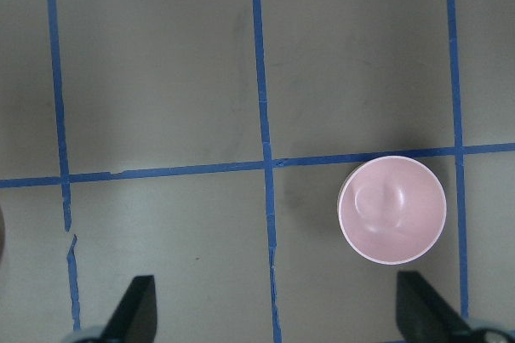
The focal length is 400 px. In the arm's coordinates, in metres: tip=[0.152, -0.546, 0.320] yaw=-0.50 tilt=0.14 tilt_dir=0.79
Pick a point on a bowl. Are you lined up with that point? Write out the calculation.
Bowl: at (391, 208)
Spot straight below the gripper: (247, 195)
Offset right in the image ≈ 0.172 m
Offset up in the image ≈ -0.021 m
Image right, in the arm's axes = (cos(yaw), sin(yaw)) = (cos(-0.50), sin(-0.50)) = (0.878, -0.479)
Image up, in the arm's axes = (-sin(yaw), cos(yaw)) = (0.479, 0.878)
Move = offset right · image right + offset up · image up = 0.172 · (0.878, -0.479) + (-0.021) · (0.479, 0.878) = (0.141, -0.101) m
Goal = tip + move = (0.152, -0.546) + (0.141, -0.101) = (0.293, -0.647) m
Distance to move = √(0.141² + (-0.101)²) = 0.173 m
Lined up (within 0.02 m)? 0.173 ≥ 0.02, so no
